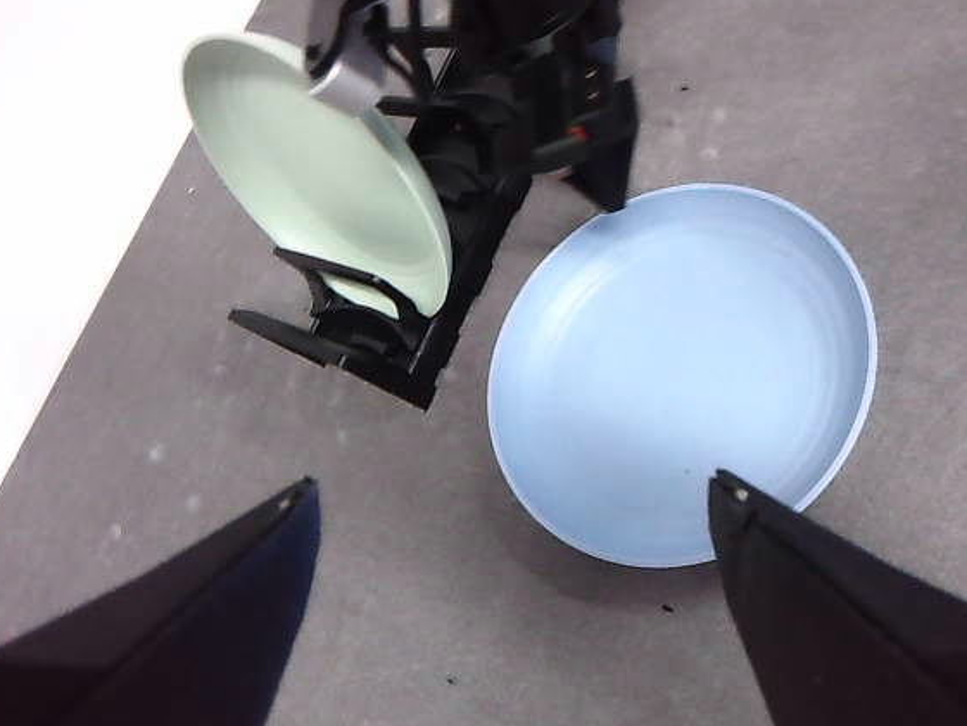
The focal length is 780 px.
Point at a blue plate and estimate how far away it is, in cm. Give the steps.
Position in the image: (688, 339)
Edges: (504, 471), (859, 274)
Apparent span = sqrt((859 - 504)**2 + (471 - 274)**2) = 406 px
Real span ~ 19.7 cm
Depth = focal length * real span / apparent span = 780 * 19.7 / 406 = 37.8 cm
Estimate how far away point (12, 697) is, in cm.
6.2
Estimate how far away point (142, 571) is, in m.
0.56
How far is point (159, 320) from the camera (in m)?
0.67
